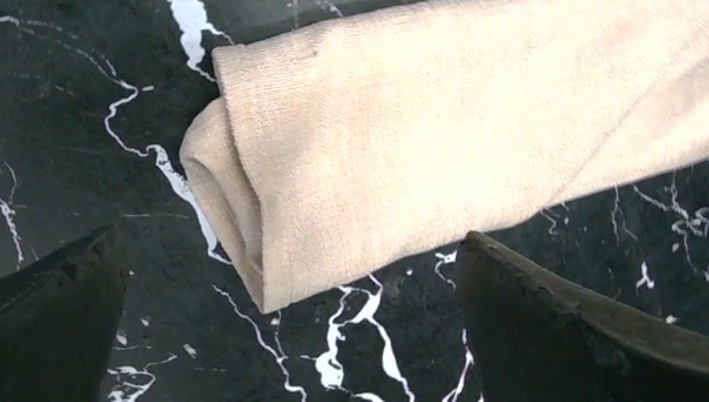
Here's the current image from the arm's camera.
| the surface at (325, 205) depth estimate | 8.2 in |
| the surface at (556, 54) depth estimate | 8.5 in |
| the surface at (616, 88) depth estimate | 8.8 in |
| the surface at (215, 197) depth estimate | 8.4 in |
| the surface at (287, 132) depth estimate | 7.7 in |
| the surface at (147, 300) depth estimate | 9.1 in |
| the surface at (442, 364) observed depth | 11.4 in |
